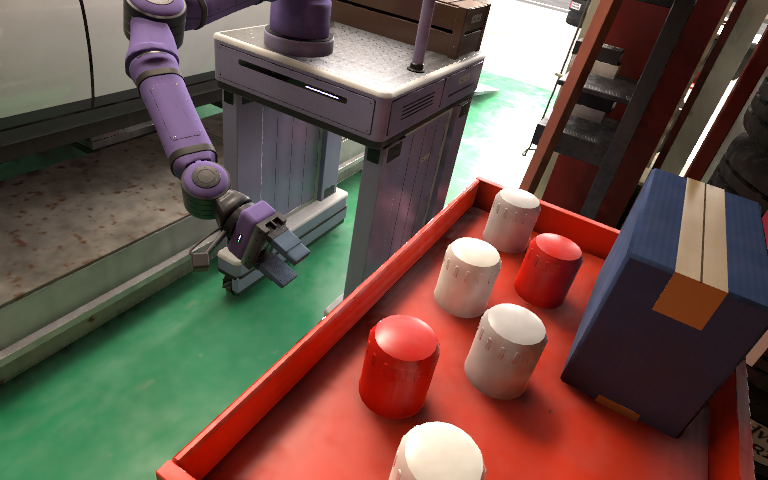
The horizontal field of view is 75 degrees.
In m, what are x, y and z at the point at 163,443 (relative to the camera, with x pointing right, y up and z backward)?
(-0.610, -0.563, -1.389)

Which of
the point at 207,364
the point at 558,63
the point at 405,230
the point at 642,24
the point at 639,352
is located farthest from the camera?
the point at 558,63

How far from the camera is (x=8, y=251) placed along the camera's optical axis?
4.863 ft

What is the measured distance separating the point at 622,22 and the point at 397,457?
2.31 meters

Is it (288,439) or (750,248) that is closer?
(288,439)

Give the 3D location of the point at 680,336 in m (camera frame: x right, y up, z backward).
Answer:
(0.306, -0.100, -0.519)

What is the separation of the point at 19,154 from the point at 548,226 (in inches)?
58.36

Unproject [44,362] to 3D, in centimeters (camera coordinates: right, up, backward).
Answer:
(-104.1, -37.6, -154.0)

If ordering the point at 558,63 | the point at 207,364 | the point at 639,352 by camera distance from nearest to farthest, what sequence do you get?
the point at 639,352 < the point at 207,364 < the point at 558,63

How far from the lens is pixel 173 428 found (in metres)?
1.43

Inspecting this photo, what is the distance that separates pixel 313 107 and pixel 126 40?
0.66 meters

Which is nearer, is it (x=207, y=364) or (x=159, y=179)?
(x=207, y=364)

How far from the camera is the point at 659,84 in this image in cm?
219.0

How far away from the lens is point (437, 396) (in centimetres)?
57.3

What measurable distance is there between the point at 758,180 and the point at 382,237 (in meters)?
0.94

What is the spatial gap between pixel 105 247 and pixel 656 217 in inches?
60.58

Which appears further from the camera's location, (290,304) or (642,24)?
(642,24)

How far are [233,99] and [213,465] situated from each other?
1240 mm

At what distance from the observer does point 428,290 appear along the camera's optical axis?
2.387ft

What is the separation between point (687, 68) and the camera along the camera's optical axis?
6.939 feet

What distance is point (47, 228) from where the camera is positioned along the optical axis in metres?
1.60

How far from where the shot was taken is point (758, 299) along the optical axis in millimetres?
476

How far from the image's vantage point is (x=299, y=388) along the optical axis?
552 mm
